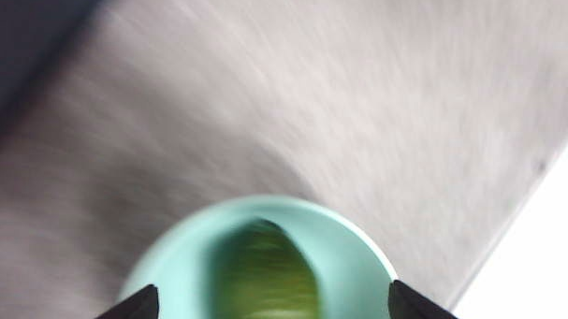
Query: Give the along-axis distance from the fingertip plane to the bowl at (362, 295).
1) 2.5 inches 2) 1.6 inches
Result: 1)
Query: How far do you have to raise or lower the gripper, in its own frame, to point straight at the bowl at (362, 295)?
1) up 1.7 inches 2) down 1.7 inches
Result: 2)
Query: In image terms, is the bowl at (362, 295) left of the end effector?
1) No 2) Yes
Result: 1)
